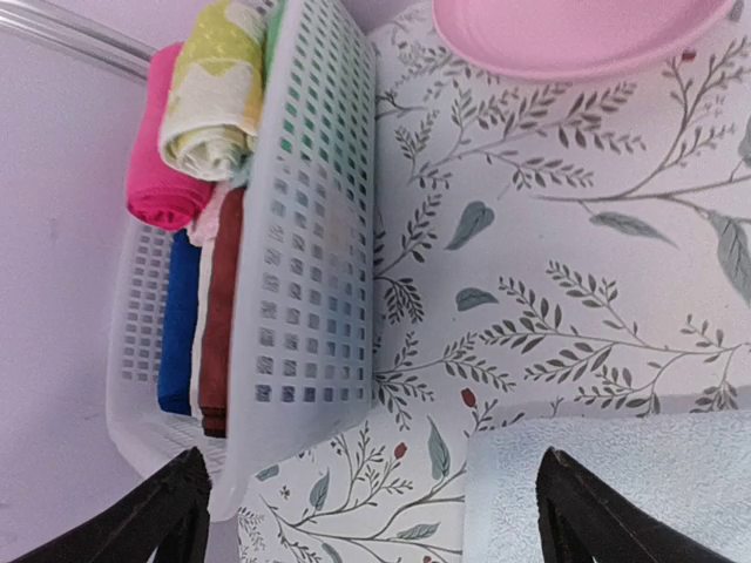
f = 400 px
Turning the picture 90 degrees anticlockwise into portrait, which half would hold the blue towel at (x=181, y=310), the top or bottom?
=> bottom
After a horizontal flip (left swapped with right), which half of the image would the part of the blue towel at (x=181, y=310) be in, right or left?
=> right
Which half of the photo should I crop off to keep the part of the plate at (x=535, y=40), left or right?
=> left
